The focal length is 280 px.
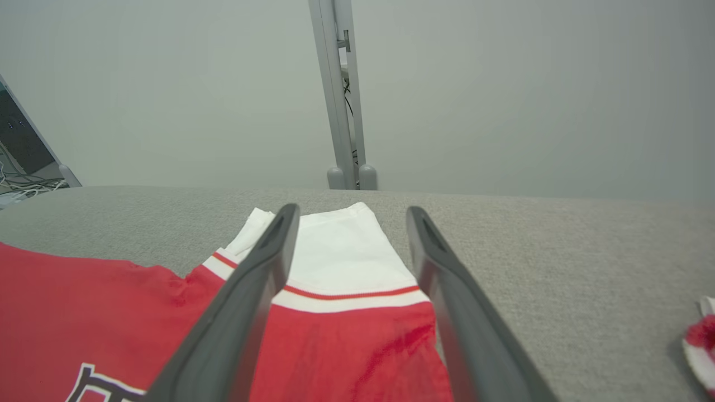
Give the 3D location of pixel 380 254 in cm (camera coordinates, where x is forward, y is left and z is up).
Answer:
(20.6, -1.8, -4.3)

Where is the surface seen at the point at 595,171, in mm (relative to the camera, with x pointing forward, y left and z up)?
(498, -444, 47)

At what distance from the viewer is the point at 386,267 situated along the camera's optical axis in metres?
0.192

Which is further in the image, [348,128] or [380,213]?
[348,128]

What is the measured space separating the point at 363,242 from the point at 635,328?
0.171 meters

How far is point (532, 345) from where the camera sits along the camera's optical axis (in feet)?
0.468

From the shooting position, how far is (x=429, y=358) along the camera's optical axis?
13.3 centimetres

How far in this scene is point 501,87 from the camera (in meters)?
0.468

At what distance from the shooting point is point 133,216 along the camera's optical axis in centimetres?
31.2

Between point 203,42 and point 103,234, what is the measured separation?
425mm

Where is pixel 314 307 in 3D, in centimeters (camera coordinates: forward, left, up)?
(17.0, 2.6, -6.8)

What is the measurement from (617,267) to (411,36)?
433 millimetres

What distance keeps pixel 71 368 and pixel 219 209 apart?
179 mm

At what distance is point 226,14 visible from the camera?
0.498 metres

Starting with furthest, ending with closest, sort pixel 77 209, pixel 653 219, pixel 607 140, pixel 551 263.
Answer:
pixel 607 140, pixel 77 209, pixel 653 219, pixel 551 263

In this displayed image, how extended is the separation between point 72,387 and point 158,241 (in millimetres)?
136

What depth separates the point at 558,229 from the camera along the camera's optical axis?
0.733ft

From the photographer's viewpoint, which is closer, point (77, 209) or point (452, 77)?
point (77, 209)

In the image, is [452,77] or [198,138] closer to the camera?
[452,77]

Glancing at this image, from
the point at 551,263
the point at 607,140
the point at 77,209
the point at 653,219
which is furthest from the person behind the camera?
the point at 607,140

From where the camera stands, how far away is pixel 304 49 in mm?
501

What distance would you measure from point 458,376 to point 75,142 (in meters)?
1.147

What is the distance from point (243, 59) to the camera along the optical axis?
533 mm
